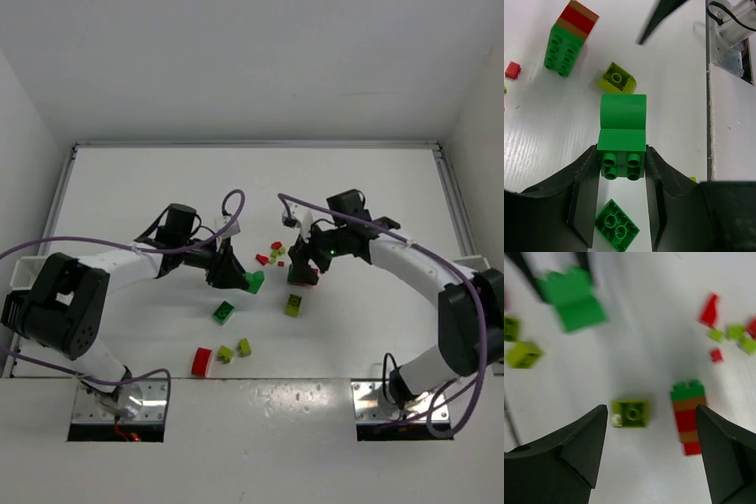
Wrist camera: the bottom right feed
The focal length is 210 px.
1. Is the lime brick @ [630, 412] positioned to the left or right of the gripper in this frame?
left
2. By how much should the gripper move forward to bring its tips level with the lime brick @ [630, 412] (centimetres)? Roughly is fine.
5 centimetres
